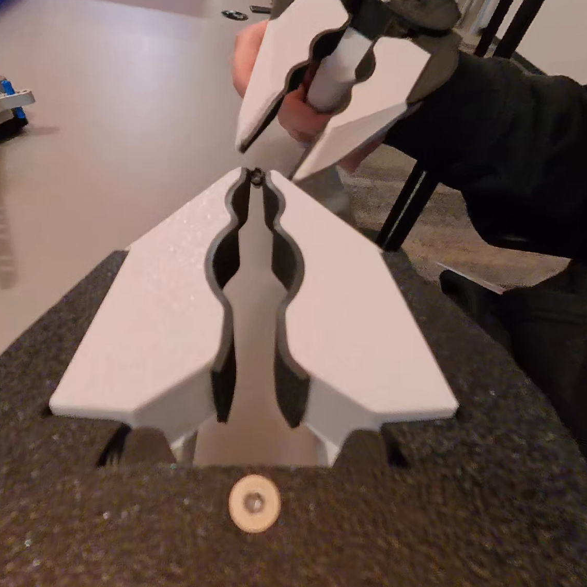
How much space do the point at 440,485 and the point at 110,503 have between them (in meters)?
0.042

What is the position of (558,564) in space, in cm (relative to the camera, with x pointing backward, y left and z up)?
(-5.8, -3.0, -3.0)

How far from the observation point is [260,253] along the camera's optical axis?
0.245m

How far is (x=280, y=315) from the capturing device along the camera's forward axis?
0.083m

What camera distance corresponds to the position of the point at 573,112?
12.29 inches

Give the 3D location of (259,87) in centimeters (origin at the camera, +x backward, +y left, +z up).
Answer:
(-15.1, 1.4, 8.2)

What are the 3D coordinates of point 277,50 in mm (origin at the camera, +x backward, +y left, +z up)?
(-156, 7, 101)

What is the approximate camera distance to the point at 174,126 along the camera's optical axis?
301 millimetres

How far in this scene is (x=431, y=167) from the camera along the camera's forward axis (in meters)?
0.341

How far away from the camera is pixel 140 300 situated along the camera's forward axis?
8.3cm

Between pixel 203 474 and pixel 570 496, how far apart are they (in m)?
0.048

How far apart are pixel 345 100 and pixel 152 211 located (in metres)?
0.139

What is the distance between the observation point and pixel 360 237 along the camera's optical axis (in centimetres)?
10.2

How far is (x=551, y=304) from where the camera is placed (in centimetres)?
30.9

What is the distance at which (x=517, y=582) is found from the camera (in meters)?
0.053
